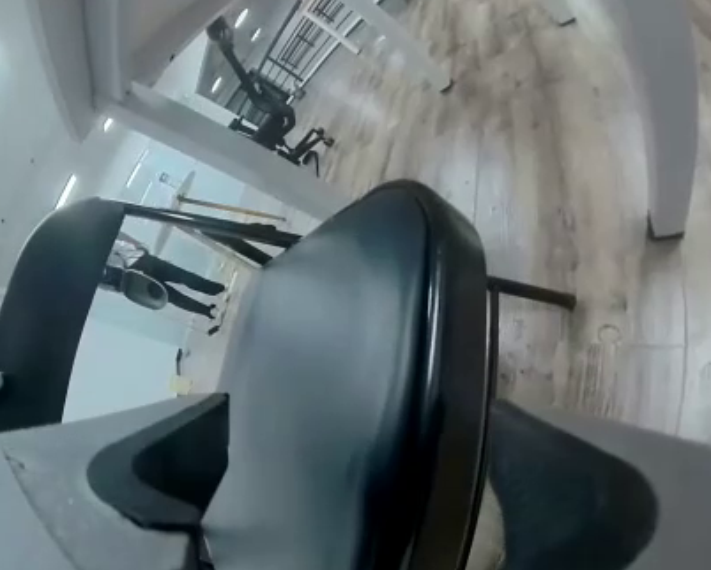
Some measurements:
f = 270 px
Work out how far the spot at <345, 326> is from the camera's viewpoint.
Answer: about 13 cm
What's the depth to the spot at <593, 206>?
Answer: about 37 cm
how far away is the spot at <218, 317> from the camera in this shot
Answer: about 253 cm
